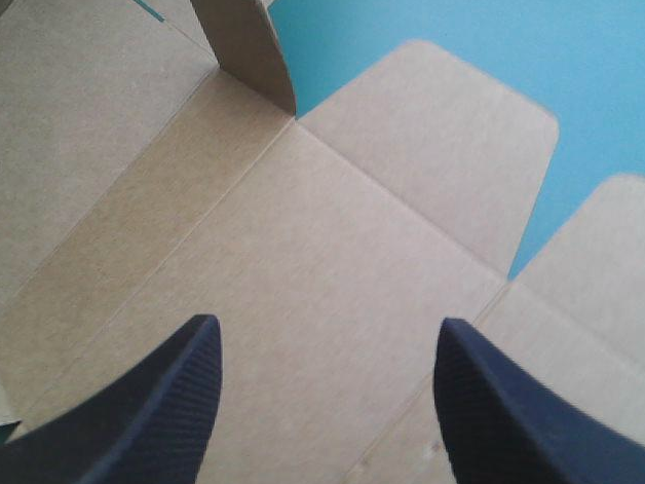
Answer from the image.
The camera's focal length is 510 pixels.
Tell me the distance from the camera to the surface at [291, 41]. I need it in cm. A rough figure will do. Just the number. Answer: 55
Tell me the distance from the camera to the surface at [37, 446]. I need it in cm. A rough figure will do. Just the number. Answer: 7
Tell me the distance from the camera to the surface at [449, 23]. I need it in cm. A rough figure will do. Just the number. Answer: 55
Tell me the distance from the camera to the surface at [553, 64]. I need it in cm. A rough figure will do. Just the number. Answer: 50
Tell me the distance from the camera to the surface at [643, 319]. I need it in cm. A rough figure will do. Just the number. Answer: 35
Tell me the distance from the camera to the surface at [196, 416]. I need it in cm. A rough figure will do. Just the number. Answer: 10
